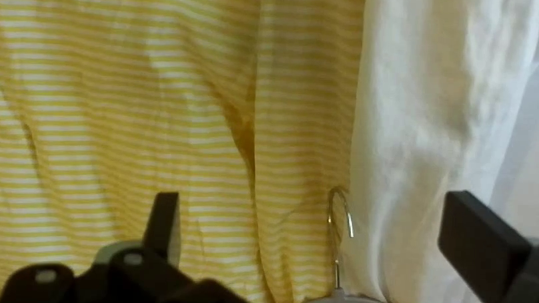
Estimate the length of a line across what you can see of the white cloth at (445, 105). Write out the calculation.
Real span ≈ 9.3 cm
Endpoints: (357, 97), (516, 112)
Apparent span = √((516 - 357)² + (112 - 97)²) = 160 px
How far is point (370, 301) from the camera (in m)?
0.353
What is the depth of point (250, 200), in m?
0.368
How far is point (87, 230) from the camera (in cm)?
40.5
